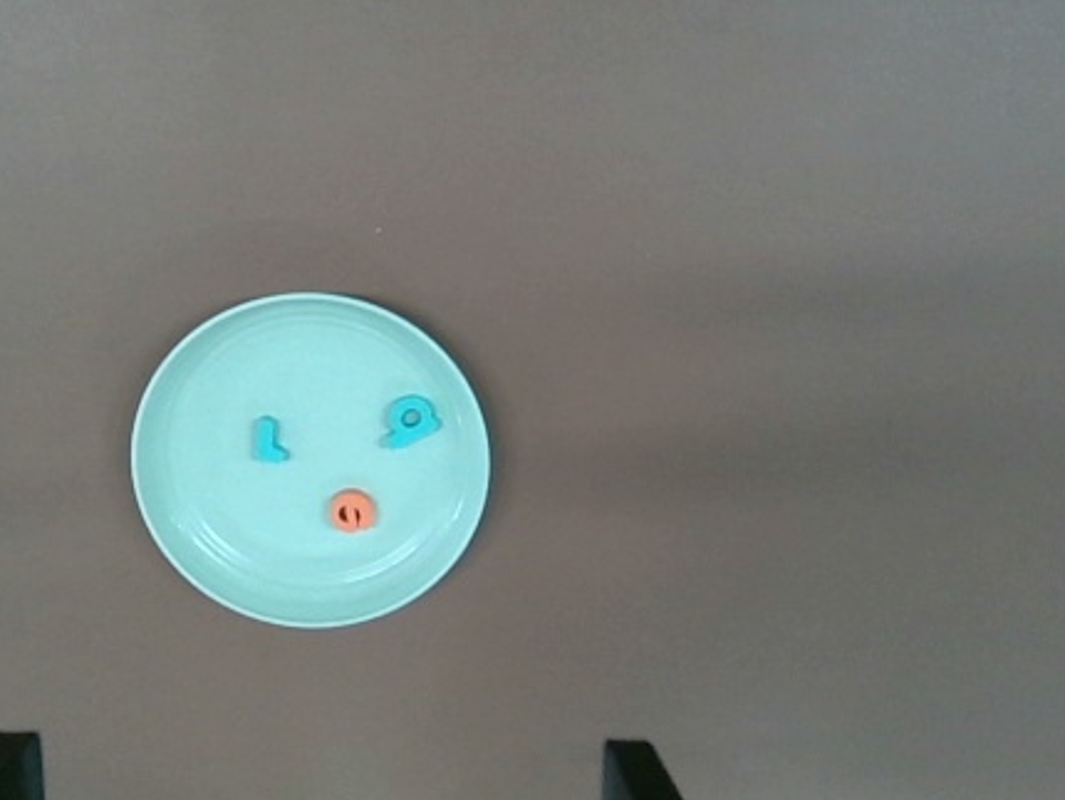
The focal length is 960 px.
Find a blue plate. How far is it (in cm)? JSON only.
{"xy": [308, 444], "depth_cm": 55.0}
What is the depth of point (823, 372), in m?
0.537
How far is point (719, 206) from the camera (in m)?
0.510
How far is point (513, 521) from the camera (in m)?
0.568
